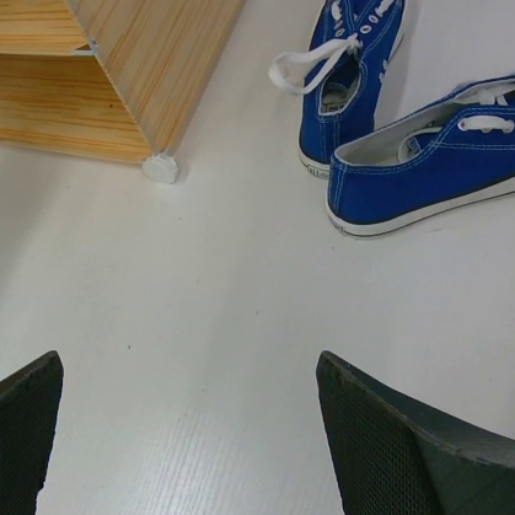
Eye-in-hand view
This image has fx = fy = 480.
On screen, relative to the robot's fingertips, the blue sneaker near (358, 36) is higher.
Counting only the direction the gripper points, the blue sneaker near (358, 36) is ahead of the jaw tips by 0.374 m.
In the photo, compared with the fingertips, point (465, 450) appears lower.
